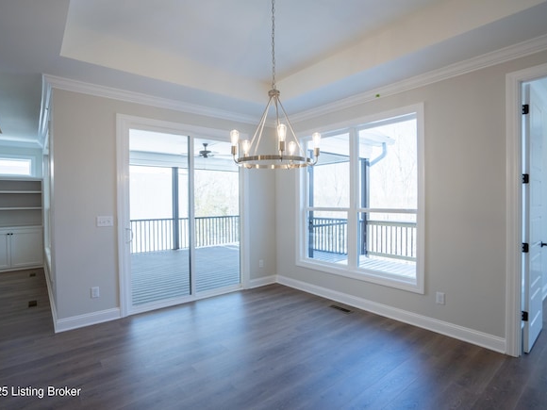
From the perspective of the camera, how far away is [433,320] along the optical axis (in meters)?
3.18

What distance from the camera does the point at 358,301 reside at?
12.8ft

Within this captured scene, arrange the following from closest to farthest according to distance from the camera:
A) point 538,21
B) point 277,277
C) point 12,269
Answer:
point 538,21, point 277,277, point 12,269

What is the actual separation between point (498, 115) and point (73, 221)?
4516mm

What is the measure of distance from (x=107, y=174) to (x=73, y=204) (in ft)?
1.64

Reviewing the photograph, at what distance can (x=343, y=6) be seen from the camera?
250 cm

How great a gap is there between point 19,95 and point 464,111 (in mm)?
5252

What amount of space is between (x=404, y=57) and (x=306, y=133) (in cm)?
196

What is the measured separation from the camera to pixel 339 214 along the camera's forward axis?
4.34 metres

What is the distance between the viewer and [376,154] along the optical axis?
3886 millimetres

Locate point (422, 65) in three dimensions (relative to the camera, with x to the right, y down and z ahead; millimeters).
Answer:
(1486, -1395, 2955)

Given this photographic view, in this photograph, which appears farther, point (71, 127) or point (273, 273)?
point (273, 273)

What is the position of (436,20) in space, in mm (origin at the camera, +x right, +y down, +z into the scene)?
(1387, -1574, 2518)

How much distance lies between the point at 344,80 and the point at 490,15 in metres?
1.39

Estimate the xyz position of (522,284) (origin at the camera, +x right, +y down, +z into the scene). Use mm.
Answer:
(2225, 710, 2641)

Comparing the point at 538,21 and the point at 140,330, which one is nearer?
the point at 538,21

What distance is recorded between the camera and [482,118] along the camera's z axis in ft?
9.24

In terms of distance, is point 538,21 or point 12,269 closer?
point 538,21

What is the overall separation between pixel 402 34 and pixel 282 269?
3.72 metres

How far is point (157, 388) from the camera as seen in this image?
2.25 metres

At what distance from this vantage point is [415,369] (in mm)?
2464

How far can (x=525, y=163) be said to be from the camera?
8.65ft

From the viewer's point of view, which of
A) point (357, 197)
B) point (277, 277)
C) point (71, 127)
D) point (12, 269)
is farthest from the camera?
point (12, 269)
